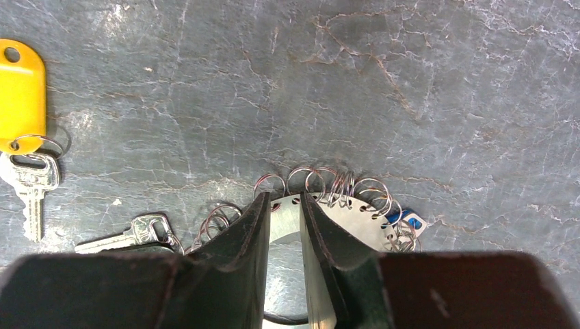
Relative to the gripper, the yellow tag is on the left.
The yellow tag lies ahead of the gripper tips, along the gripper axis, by 3 cm.
